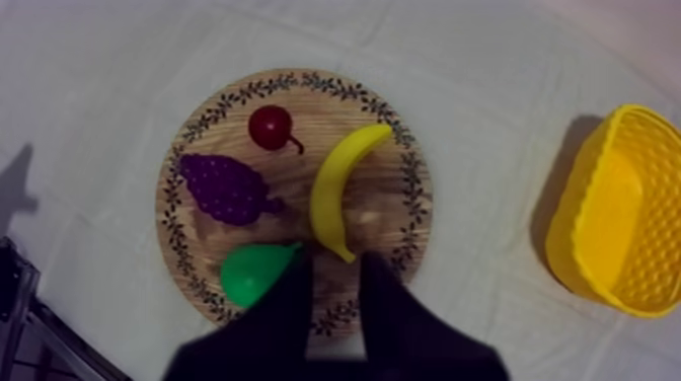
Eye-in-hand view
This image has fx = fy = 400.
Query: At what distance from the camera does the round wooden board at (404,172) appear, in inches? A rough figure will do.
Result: 16
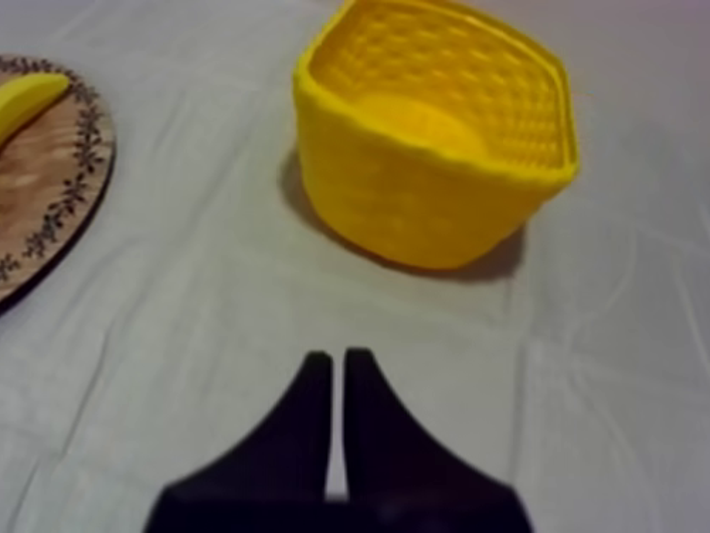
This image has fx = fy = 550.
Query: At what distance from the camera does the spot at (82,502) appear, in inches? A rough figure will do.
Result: 9
